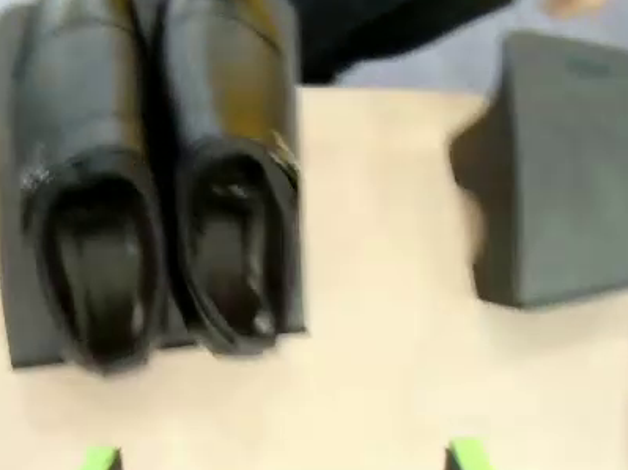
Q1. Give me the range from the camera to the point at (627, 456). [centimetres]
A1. roughly 55.9 centimetres

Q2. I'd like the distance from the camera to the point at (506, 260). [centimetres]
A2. roughly 48.8 centimetres

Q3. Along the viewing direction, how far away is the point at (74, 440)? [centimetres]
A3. roughly 39.0 centimetres

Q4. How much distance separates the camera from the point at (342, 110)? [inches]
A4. roughly 20.6 inches

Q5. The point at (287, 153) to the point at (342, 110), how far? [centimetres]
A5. roughly 22.2 centimetres

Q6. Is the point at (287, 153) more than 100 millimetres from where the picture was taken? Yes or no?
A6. yes

